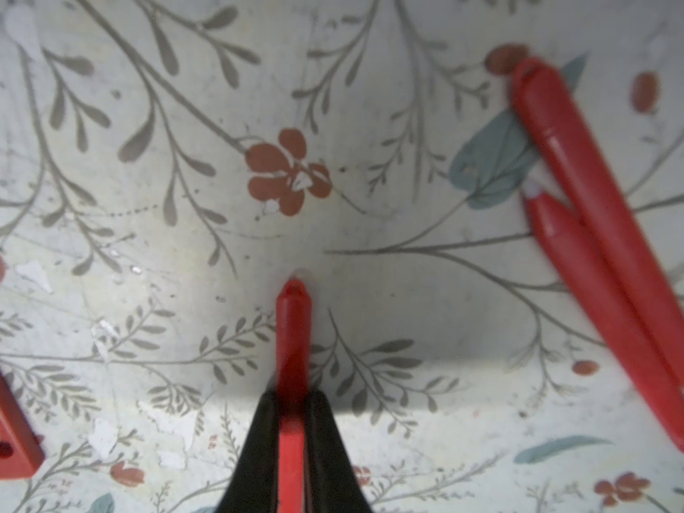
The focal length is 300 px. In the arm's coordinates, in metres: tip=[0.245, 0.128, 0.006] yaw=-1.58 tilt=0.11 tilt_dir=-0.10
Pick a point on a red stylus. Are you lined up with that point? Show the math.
Red stylus: at (568, 246)
Spot straight below the gripper: (299, 410)
Offset right in the image ≈ 0.064 m
Offset up in the image ≈ 0.054 m
Image right, in the arm's axes = (cos(yaw), sin(yaw)) = (cos(-1.58), sin(-1.58)) = (-0.009, -1.000)
Image up, in the arm's axes = (-sin(yaw), cos(yaw)) = (1.000, -0.009)
Move = offset right × image right + offset up × image up = 0.064 × (-0.009, -1.000) + 0.054 × (1.000, -0.009) = (0.053, -0.064) m
Target = tip + move = (0.245, 0.128) + (0.053, -0.064) = (0.298, 0.064) m
Distance to move = √(0.053² + (-0.064)²) = 0.083 m
Lined up (within 0.02 m)? 0.083 ≥ 0.02, so no
